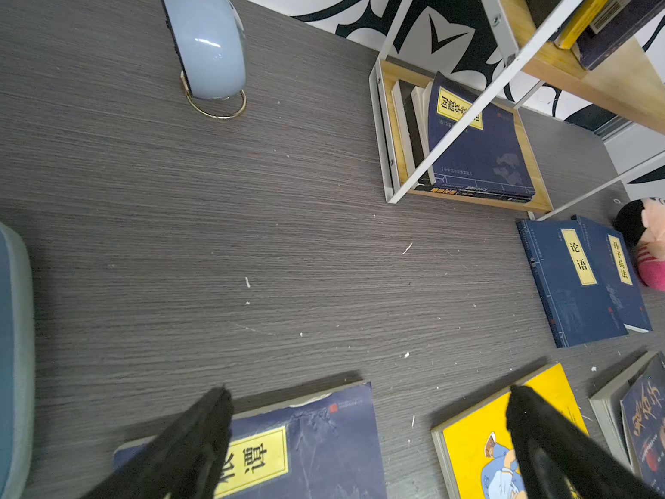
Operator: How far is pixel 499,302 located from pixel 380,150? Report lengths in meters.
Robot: about 0.254 meters
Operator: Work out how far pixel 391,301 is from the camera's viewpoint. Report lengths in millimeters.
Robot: about 320 millimeters
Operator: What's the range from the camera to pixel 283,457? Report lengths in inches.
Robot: about 9.2 inches
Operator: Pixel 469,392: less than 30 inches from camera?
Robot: yes
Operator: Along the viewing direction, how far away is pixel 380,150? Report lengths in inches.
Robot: about 15.3 inches
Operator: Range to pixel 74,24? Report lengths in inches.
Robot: about 12.3 inches
